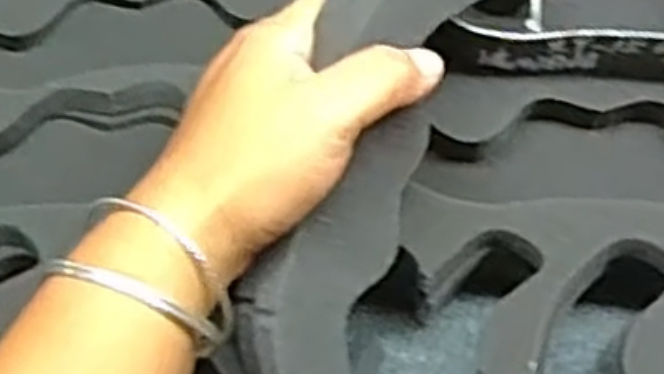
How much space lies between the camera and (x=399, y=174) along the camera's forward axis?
404 millimetres

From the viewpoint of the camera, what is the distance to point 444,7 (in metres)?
0.397

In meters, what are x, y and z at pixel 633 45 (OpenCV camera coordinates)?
(0.121, -0.057, 0.418)

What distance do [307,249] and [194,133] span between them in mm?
58

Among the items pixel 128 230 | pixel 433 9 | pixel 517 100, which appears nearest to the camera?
pixel 128 230

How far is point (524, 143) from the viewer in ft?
1.488

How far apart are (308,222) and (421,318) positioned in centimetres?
10.5

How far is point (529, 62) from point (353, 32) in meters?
0.093

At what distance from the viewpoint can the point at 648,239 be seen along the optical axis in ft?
1.346

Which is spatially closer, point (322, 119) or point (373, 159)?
point (322, 119)

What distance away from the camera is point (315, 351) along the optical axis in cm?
38.6

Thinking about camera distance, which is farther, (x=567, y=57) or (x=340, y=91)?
(x=567, y=57)

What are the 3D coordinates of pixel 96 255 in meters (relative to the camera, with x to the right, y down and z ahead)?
(-0.078, 0.023, 0.357)

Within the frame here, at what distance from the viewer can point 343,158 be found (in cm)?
36.3

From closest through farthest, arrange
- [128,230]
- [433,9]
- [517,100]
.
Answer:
1. [128,230]
2. [433,9]
3. [517,100]

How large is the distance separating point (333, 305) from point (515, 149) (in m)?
0.116

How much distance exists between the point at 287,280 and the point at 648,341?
5.44 inches

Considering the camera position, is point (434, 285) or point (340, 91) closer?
point (340, 91)

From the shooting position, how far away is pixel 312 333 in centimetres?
38.5

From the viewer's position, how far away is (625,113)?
44.7 cm

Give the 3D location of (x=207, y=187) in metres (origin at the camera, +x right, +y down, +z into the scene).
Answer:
(-0.042, 0.000, 0.357)

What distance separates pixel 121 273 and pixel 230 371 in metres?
0.071

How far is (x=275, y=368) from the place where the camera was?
0.376 m
